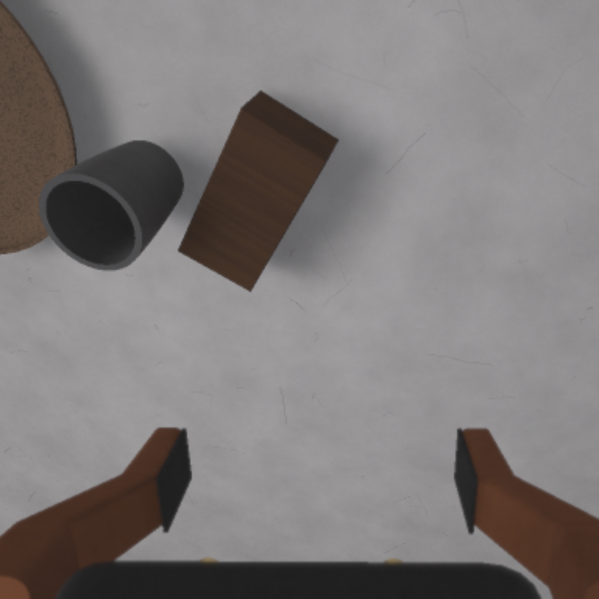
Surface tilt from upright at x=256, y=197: 90 degrees
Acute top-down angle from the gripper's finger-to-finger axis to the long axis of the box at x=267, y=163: 60 degrees
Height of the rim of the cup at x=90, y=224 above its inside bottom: 6.0 cm
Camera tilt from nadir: 38 degrees
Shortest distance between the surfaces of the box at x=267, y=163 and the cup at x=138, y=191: 1.3 cm
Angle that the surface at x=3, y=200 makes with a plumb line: 90 degrees
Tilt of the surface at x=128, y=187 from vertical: 2 degrees
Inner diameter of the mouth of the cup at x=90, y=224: 4.7 cm
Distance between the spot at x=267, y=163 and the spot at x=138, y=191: 6.7 cm
